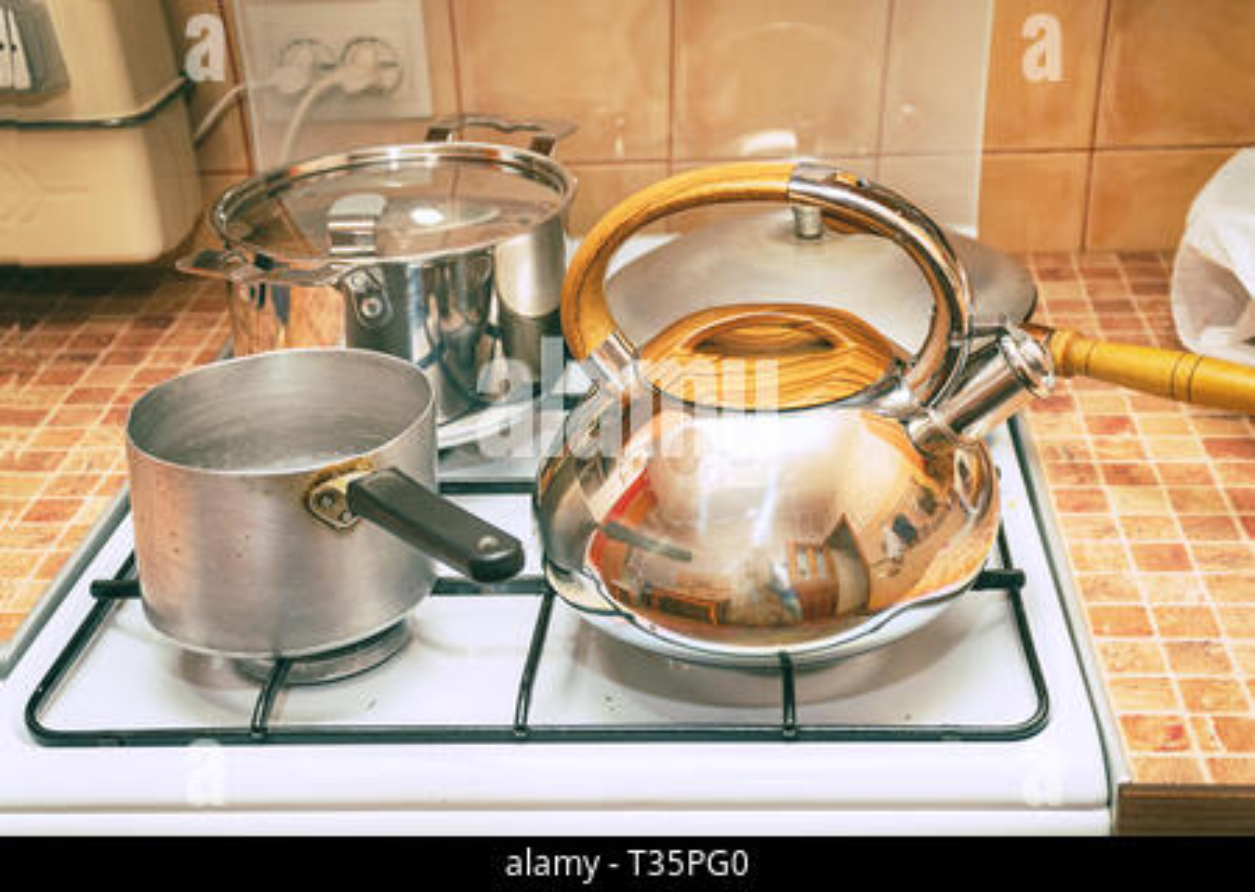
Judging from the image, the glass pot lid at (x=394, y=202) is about 227 mm long.
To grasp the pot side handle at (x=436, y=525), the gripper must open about 26 mm.
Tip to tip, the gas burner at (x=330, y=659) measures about 89 mm.
